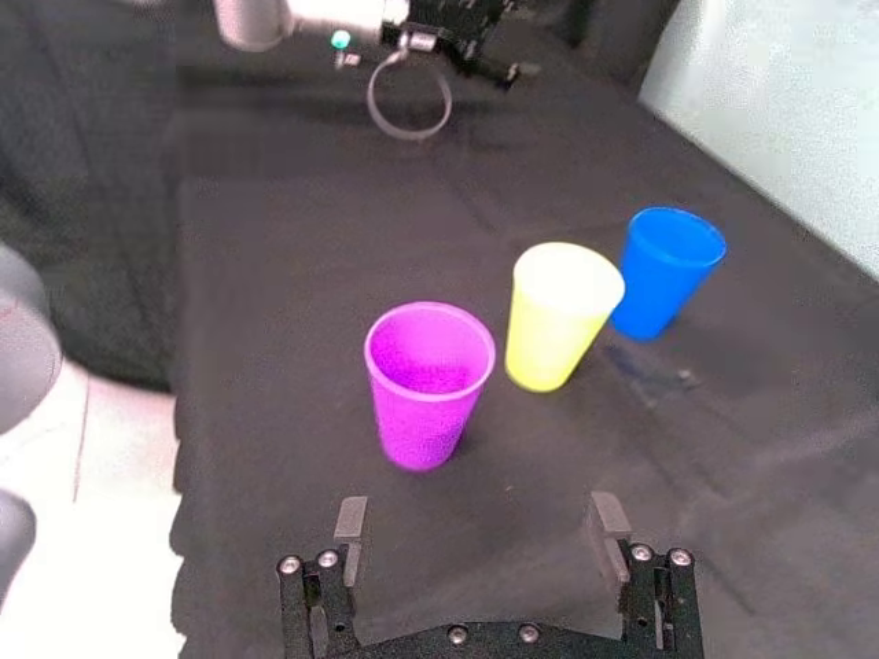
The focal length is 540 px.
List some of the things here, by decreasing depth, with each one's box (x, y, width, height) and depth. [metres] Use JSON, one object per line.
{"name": "blue cup", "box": [611, 207, 116, 133], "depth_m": 0.408}
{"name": "yellow cup", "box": [505, 243, 120, 150], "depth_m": 0.330}
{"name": "purple cup", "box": [364, 302, 132, 169], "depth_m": 0.314}

